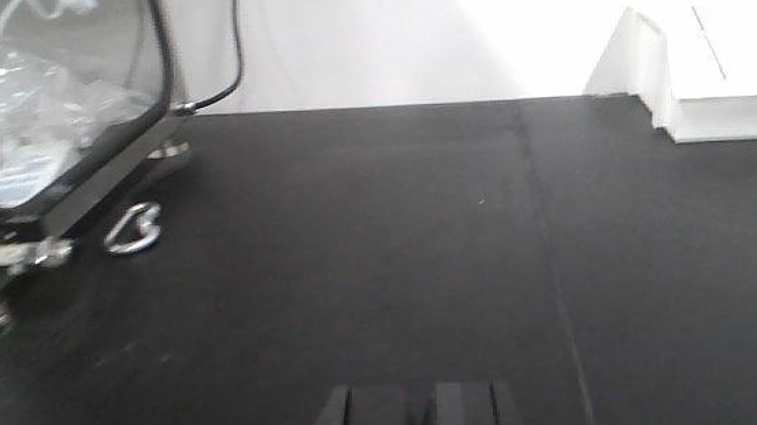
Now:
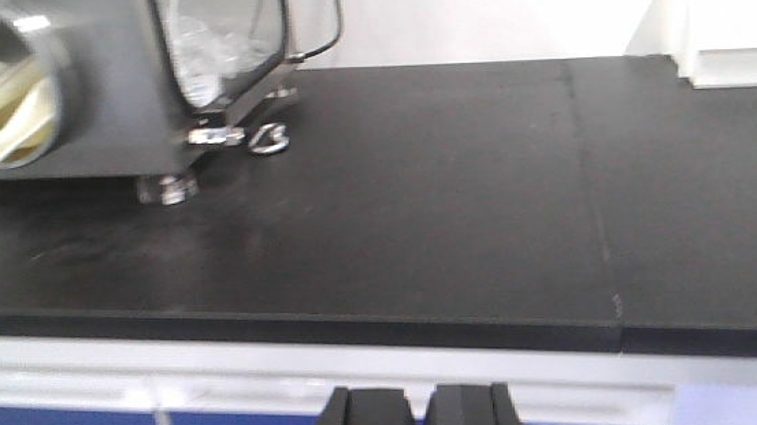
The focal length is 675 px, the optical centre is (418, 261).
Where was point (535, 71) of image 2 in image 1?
[482, 117]
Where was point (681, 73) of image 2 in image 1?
[656, 122]
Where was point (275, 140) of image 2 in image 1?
[142, 231]
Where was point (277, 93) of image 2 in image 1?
[163, 152]
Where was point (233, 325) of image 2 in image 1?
out of view
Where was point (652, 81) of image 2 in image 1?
[621, 132]
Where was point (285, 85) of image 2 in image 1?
[174, 141]
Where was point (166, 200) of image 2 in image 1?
out of view
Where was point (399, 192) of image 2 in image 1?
[298, 322]
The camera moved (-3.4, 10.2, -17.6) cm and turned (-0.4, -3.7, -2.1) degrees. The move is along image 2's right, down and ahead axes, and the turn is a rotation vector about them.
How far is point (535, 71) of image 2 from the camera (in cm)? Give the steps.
Same point in image 1: (482, 117)
Lens distortion: small
With the camera's turn undone = (482, 117) rotated by (0.4, 3.7, 2.1) degrees = (532, 114)
Disparity in y = 114 - 71 = 43 px
Pixels from centre = 114 - 261 = -147 px
Depth = (focal length · move down - pixels from centre · move ahead) / disparity = (675 · 10.2 - (-147) · (-17.6)) / 43 = (6885 - 2587.2) / 43 = 4297.8 / 43 = 99.9 cm
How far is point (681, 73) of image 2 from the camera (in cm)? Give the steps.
Same point in image 1: (656, 122)
Lens distortion: small
With the camera's turn undone = (656, 122) rotated by (0.4, 3.7, 2.1) degrees = (712, 123)
Disparity in y = 123 - 73 = 50 px
Pixels from centre = 123 - 261 = -138 px
Depth = (focal length · move down - pixels from centre · move ahead) / disparity = (675 · 10.2 - (-138) · (-17.6)) / 50 = (6885 - 2428.8) / 50 = 4456.2 / 50 = 89.1 cm
